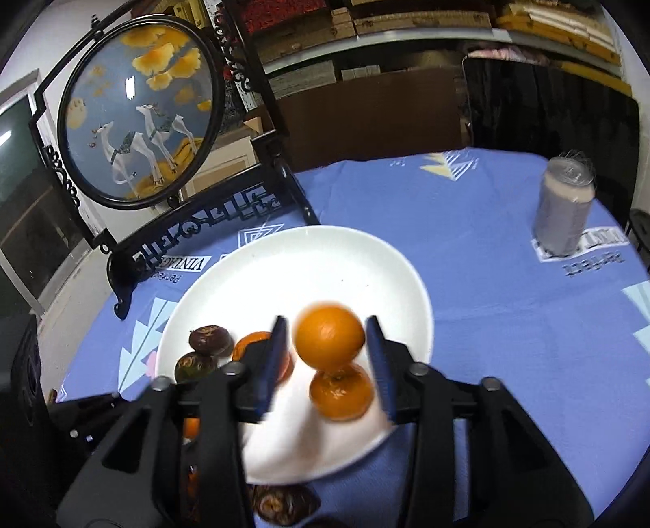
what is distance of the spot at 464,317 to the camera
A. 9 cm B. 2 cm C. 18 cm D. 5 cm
C
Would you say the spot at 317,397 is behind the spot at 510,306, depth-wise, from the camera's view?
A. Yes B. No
B
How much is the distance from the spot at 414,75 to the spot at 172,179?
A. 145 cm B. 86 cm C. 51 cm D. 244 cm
B
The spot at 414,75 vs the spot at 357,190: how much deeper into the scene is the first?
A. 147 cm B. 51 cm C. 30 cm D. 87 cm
C
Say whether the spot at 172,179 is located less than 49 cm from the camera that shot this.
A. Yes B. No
A
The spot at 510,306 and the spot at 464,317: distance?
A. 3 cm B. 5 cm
B
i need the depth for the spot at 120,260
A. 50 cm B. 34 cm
B
